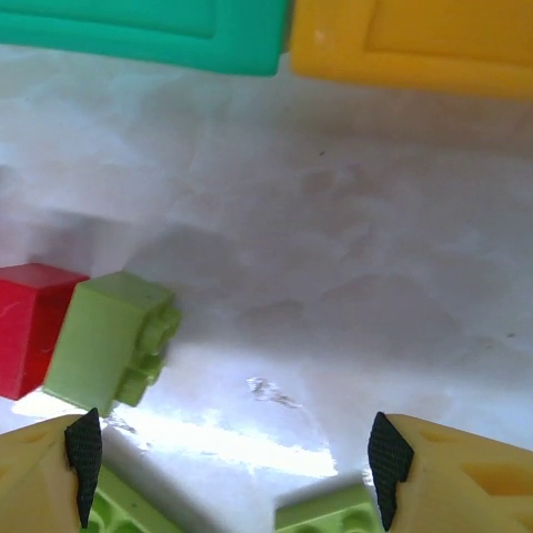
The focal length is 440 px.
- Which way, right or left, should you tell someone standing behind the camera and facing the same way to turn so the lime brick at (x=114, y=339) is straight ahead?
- left
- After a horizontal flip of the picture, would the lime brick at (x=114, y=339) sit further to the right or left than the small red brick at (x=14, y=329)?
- left
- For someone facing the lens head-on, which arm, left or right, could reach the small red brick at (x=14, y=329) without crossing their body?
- right
